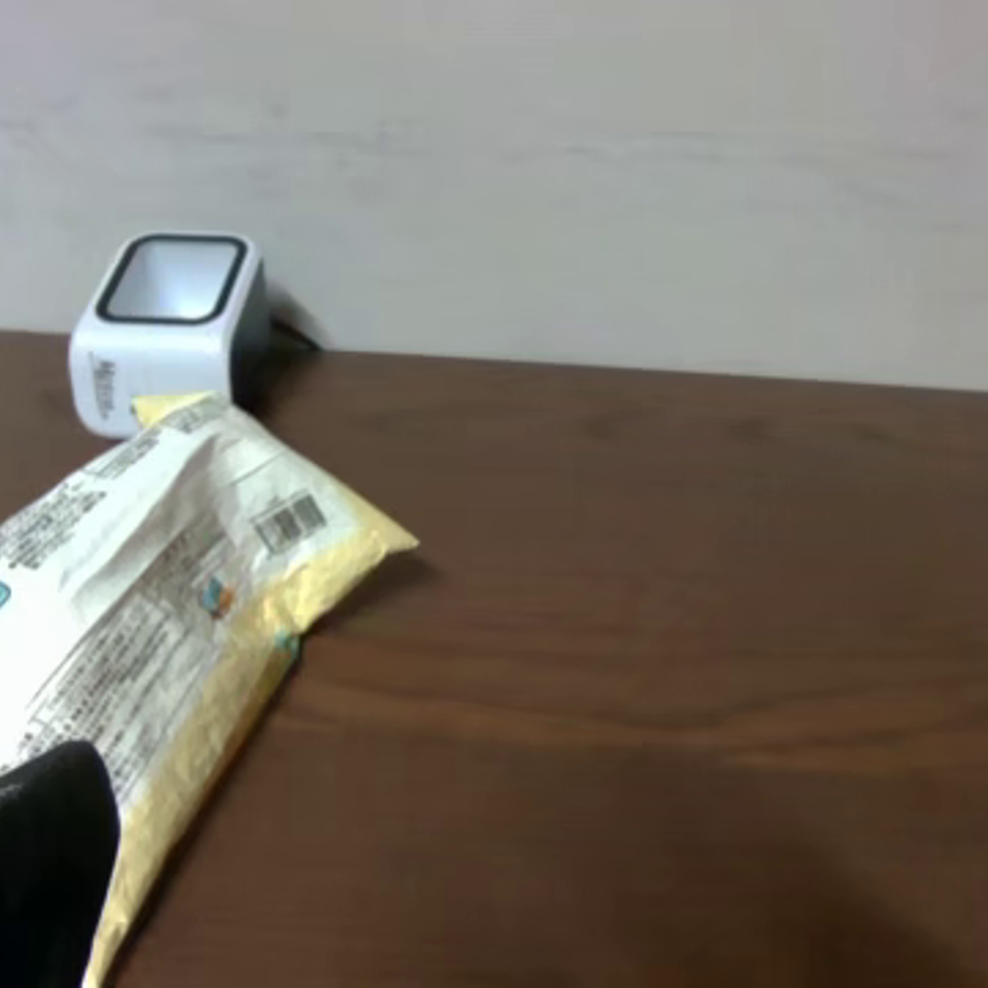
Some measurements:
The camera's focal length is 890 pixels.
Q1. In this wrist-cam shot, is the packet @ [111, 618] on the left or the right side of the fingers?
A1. Left, that's it.

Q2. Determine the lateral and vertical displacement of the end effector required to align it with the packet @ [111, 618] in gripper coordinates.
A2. Go 13.6 cm left and 7.9 cm down.

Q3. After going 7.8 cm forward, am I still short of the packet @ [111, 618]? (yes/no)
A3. yes

